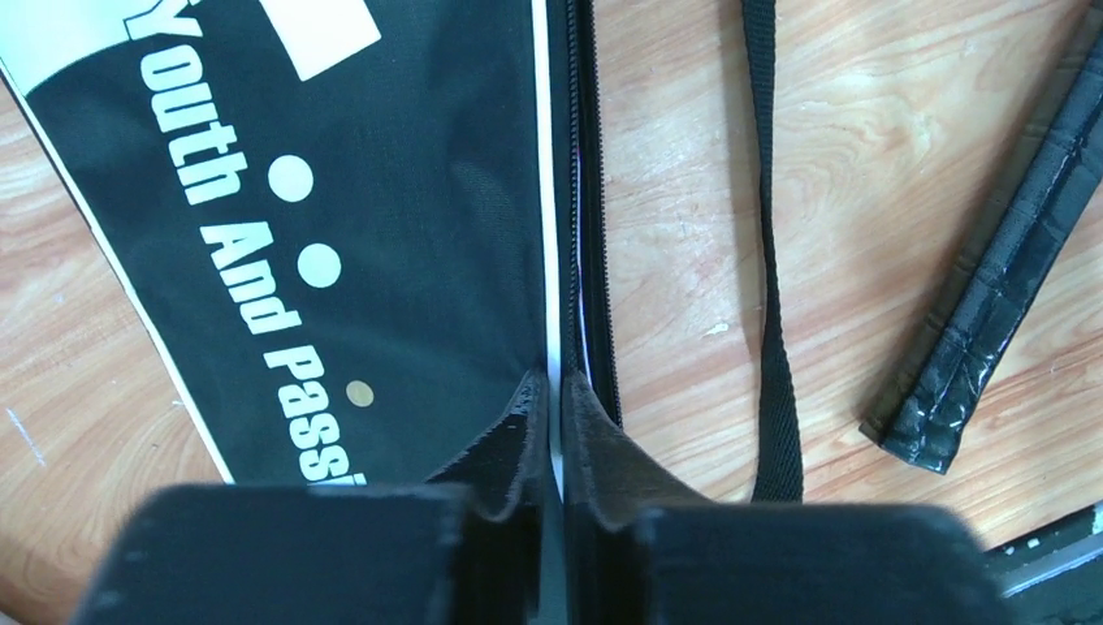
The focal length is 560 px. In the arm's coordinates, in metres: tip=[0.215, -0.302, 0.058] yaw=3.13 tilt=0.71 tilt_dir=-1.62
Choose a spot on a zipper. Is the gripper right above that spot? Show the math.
Zipper: pixel (587, 309)
Where the gripper would land: (551, 348)
Offset right in the image ≈ 0.011 m
Offset up in the image ≈ 0.014 m
Image right, in the arm's axes = (cos(yaw), sin(yaw)) = (cos(3.13), sin(3.13)) = (-1.000, 0.012)
Image up, in the arm's axes = (-sin(yaw), cos(yaw)) = (-0.012, -1.000)
Move = offset right × image right + offset up × image up = 0.011 × (-1.000, 0.012) + 0.014 × (-0.012, -1.000) = (-0.011, -0.014) m
New position = tip + move = (0.215, -0.302) + (-0.011, -0.014) = (0.204, -0.316) m
Distance to move = √((-0.011)² + (-0.014)²) = 0.018 m
Lined up (within 0.02 m)? 0.018 < 0.02, so yes
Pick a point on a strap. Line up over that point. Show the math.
Strap: pixel (779, 482)
Where the gripper would land: (551, 348)
Offset right in the image ≈ 0.088 m
Offset up in the image ≈ -0.054 m
Image right, in the arm's axes = (cos(yaw), sin(yaw)) = (cos(3.13), sin(3.13)) = (-1.000, 0.012)
Image up, in the arm's axes = (-sin(yaw), cos(yaw)) = (-0.012, -1.000)
Move = offset right × image right + offset up × image up = 0.088 × (-1.000, 0.012) + (-0.054) × (-0.012, -1.000) = (-0.087, 0.055) m
New position = tip + move = (0.215, -0.302) + (-0.087, 0.055) = (0.128, -0.247) m
Distance to move = √((-0.087)² + 0.055²) = 0.103 m
Lined up before the move (within 0.02 m)? 0.103 ≥ 0.02, so no
